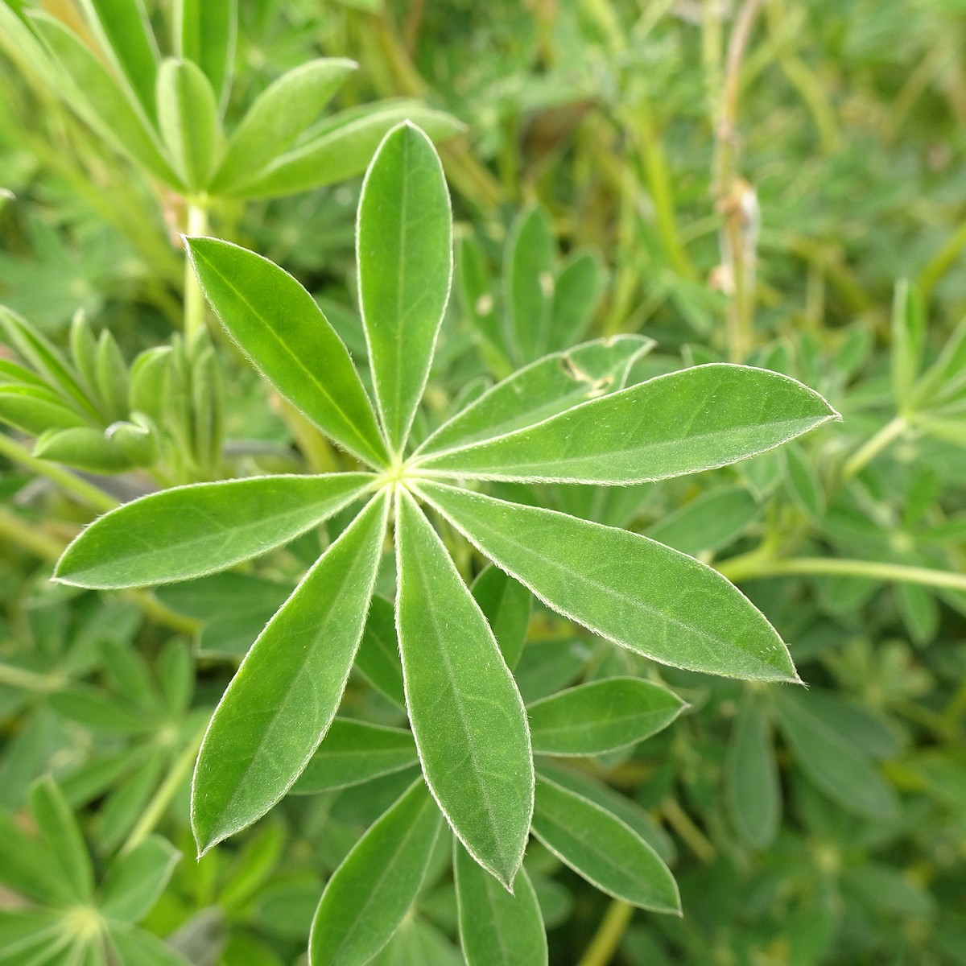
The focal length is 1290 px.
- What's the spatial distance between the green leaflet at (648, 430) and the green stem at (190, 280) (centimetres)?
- ~7.3cm
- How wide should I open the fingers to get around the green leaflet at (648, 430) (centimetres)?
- ~1.0cm
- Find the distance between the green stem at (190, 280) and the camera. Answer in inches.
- ~6.8in
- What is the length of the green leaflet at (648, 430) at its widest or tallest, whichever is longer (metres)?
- ~0.041m
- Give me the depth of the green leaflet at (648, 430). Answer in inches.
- ~5.1in
